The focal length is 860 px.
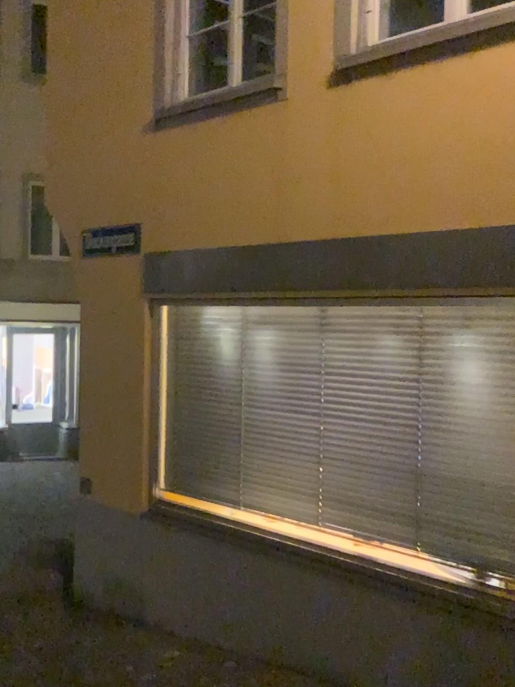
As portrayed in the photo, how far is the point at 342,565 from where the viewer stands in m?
4.77

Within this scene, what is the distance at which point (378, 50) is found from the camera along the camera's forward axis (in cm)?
444

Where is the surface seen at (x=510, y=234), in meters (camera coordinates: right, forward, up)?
(1.16, 3.92, 0.50)

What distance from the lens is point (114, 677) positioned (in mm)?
4841

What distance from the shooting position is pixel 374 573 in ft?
15.0

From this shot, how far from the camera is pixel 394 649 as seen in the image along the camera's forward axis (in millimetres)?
4425

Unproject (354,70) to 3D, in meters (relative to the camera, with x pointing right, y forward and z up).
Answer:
(0.52, 4.57, 1.47)

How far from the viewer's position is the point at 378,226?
4488 mm

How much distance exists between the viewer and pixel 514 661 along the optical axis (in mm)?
3964

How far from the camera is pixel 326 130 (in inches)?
186

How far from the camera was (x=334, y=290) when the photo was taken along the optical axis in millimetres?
4755

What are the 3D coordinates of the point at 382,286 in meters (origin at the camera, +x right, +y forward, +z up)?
(0.66, 4.49, 0.30)
